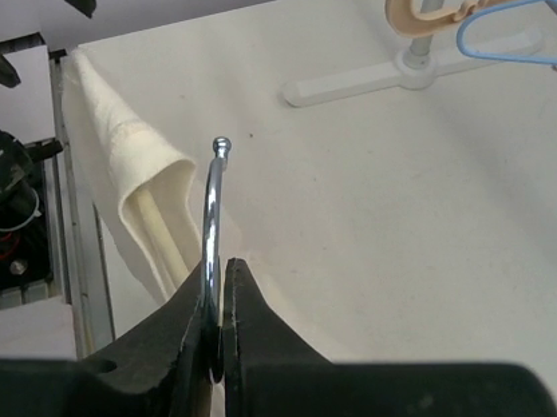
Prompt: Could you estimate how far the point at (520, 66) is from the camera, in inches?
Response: around 29.3in

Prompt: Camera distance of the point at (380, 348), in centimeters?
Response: around 54.2cm

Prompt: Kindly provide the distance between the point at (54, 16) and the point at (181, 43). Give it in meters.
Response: around 0.199m

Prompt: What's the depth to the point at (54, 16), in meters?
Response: around 0.773m

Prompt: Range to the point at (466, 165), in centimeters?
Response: around 66.0cm

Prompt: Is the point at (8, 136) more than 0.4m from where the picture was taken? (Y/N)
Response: Y

